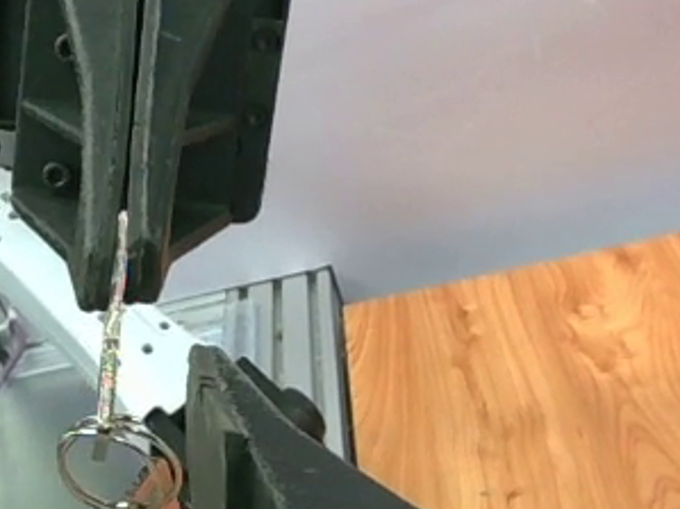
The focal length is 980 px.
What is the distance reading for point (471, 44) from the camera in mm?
739

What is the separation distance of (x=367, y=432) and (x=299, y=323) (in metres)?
0.138

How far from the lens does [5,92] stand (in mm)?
233

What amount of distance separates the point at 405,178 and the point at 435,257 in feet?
0.257

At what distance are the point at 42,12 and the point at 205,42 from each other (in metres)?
0.052

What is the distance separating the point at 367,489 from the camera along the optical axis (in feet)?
0.303

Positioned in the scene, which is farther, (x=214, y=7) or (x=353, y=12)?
(x=353, y=12)

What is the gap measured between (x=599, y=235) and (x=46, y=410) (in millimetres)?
460

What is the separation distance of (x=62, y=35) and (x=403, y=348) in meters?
0.550

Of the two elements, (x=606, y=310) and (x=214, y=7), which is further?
(x=606, y=310)

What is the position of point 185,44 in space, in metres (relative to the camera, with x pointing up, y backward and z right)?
(0.041, -0.187, -0.030)

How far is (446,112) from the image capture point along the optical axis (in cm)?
76.8

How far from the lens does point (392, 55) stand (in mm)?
740

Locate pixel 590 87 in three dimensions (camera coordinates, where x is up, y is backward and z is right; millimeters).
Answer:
(121, -761, 174)

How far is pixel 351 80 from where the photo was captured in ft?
2.462

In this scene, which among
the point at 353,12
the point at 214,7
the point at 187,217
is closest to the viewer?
the point at 214,7

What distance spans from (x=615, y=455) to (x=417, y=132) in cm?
27.9

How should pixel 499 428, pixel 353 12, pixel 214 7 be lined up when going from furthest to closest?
pixel 353 12
pixel 499 428
pixel 214 7

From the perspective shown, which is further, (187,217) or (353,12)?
(353,12)

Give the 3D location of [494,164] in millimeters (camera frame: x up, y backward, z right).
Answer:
(69, -793, 113)

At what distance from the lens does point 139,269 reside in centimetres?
16.4

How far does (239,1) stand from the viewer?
227 mm

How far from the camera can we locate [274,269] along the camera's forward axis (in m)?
0.841
